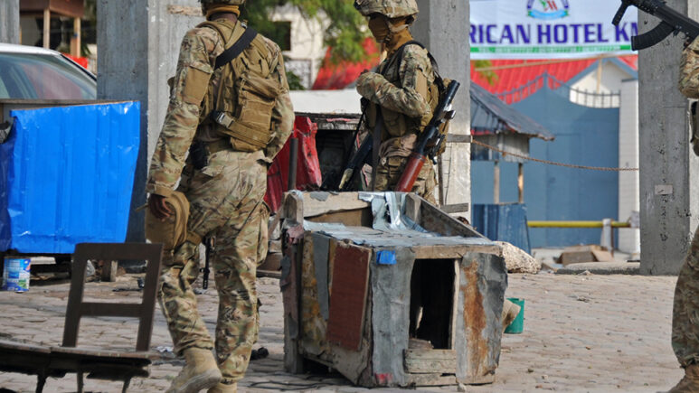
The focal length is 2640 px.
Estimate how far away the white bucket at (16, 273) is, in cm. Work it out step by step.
Edges: (16, 257), (17, 292)
Physical span ≈ 25.2 cm
Span in the image = √((17 - 16)² + (292 - 257)²) = 35 px
Depth = focal length · physical span / span in the image = 2640 · 25.2 / 35 = 1900.8 cm
